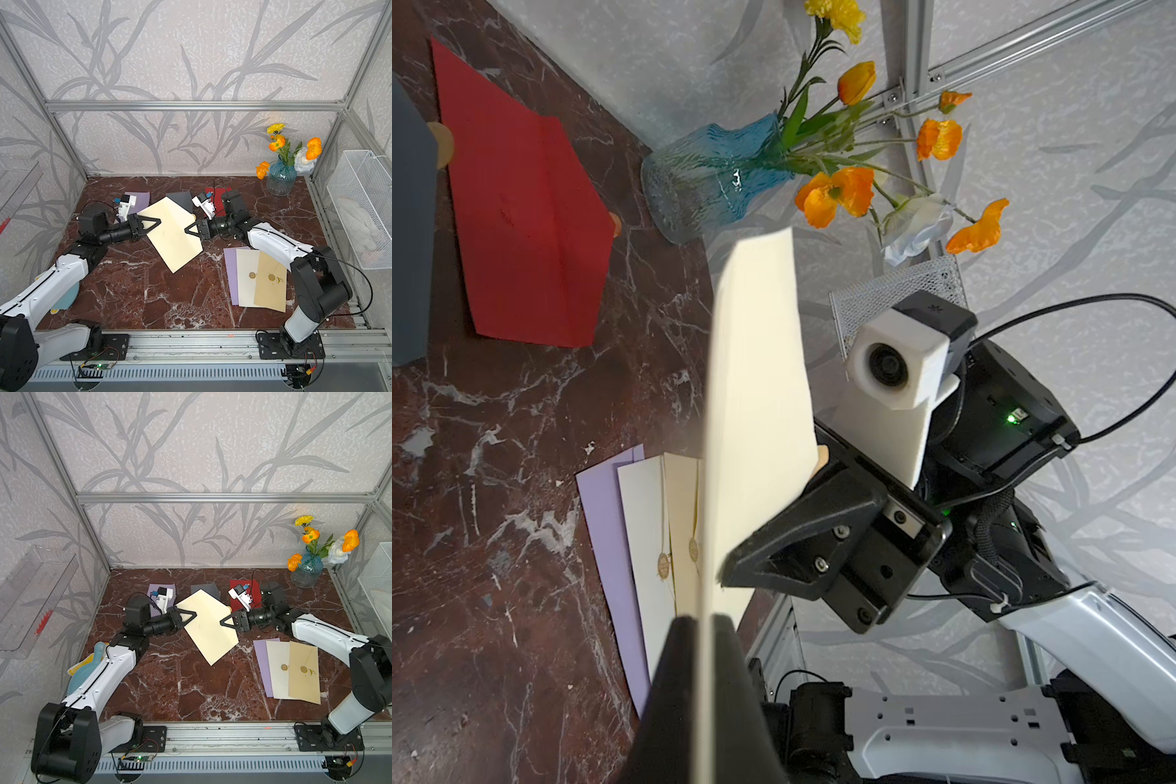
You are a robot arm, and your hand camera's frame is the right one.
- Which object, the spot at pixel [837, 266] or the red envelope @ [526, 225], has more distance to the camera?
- The spot at pixel [837, 266].
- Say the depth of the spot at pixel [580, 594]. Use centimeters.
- Approx. 34.2 cm.
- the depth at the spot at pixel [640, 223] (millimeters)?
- Approx. 565 mm.
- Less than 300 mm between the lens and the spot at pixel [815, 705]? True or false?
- False.
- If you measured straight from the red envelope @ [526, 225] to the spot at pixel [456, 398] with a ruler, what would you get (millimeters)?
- Approx. 172 mm.
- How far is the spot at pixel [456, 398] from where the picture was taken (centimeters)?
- Approx. 26.3 cm.
